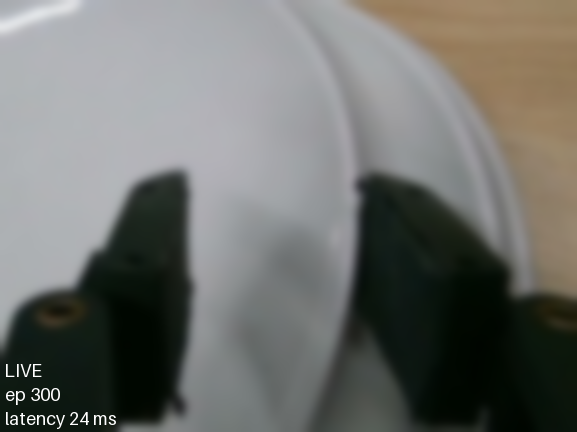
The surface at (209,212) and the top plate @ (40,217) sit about 6.8 centimetres from each other.
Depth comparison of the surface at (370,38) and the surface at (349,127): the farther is the surface at (370,38).
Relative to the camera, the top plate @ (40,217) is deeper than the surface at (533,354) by 10.9 centimetres.
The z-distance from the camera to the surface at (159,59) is 17.3 centimetres.
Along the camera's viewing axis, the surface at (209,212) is 14.2 centimetres out.
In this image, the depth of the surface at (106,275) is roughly 7.0 centimetres.
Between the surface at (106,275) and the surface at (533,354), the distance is 5.0 centimetres.
